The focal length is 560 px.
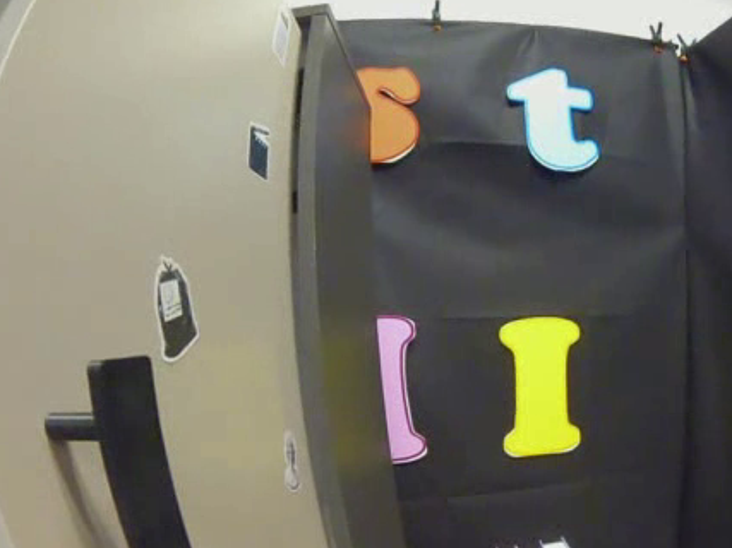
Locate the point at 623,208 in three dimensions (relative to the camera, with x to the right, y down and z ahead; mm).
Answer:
(257, -82, 513)

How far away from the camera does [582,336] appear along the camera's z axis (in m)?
0.494

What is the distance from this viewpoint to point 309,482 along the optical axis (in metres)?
0.202

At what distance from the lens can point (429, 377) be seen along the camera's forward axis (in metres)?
0.496

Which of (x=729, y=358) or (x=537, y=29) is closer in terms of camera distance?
(x=729, y=358)

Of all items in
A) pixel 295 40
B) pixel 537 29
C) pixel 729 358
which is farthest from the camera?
pixel 537 29

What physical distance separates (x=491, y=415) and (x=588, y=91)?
40.7cm

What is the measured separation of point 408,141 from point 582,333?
0.273 m

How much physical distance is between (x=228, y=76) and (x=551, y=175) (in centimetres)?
42.2

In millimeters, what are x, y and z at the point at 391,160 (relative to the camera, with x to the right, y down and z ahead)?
(21, -125, 525)

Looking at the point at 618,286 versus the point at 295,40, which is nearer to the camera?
the point at 295,40

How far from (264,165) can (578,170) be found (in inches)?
16.32

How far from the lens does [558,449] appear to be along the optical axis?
0.478 meters

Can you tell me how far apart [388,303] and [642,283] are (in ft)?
0.835

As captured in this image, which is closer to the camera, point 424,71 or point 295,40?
point 295,40

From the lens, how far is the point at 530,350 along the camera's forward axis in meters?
0.494

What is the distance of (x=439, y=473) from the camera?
48.3 cm

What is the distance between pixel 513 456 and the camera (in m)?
0.481

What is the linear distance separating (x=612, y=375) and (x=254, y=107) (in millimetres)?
446

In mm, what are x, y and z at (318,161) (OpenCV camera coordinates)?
(-22, -53, 229)

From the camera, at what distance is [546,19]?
586 millimetres

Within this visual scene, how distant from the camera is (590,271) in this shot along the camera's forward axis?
503 millimetres

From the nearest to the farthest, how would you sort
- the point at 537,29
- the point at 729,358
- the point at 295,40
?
the point at 295,40
the point at 729,358
the point at 537,29
